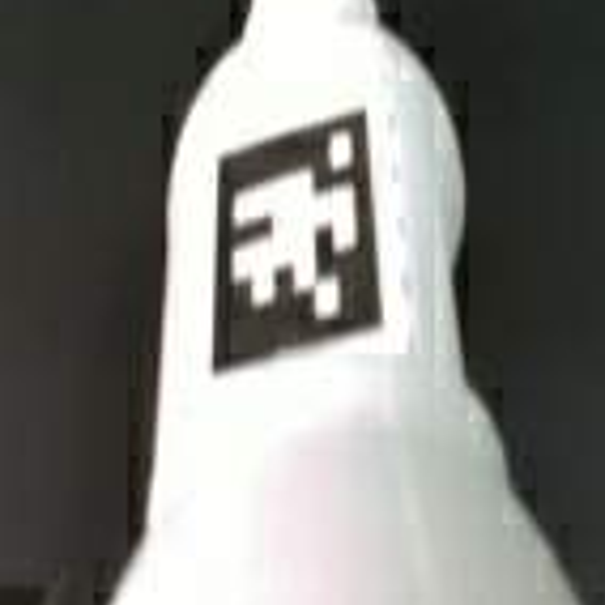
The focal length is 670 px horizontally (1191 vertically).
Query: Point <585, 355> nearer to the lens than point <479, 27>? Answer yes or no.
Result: Yes
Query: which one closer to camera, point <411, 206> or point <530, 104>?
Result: Point <411, 206>
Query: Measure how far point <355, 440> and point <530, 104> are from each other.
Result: Roughly 91 mm
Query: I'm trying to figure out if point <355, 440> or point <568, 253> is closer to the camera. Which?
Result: Point <355, 440>
